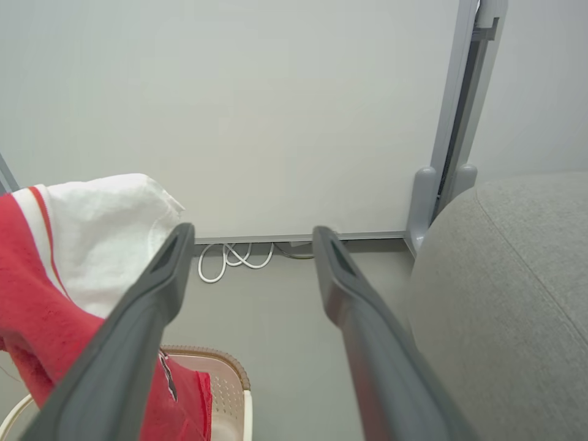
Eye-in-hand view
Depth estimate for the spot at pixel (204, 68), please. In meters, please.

Around 0.529 m.

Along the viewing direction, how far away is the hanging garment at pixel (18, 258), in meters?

I'd say 0.123 m.

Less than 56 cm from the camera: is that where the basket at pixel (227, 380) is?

Yes.

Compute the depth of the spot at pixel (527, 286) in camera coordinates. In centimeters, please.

Looks like 26.5 cm.

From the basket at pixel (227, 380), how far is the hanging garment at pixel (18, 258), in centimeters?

34.9 cm

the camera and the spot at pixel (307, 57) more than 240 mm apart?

Yes.

